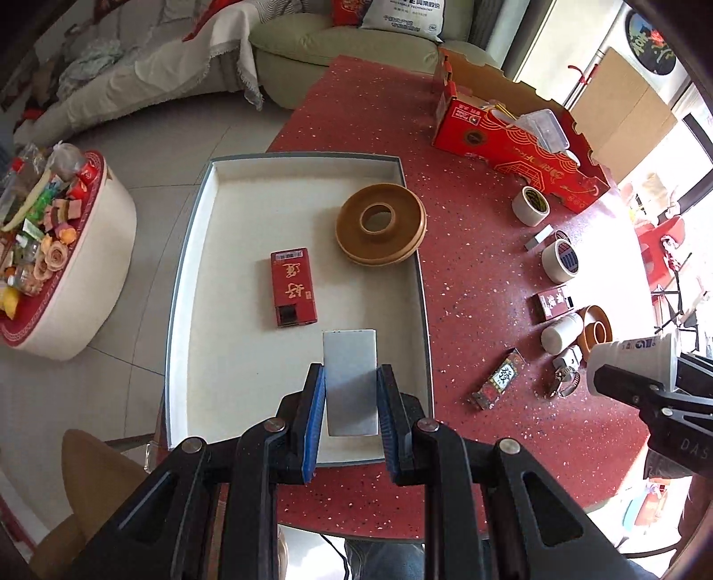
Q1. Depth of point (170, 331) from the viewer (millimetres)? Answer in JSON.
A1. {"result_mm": 189}

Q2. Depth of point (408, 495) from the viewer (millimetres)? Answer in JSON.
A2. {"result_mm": 200}

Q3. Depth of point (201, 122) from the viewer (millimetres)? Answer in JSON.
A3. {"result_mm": 1039}

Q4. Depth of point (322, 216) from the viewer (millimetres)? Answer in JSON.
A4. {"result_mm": 269}

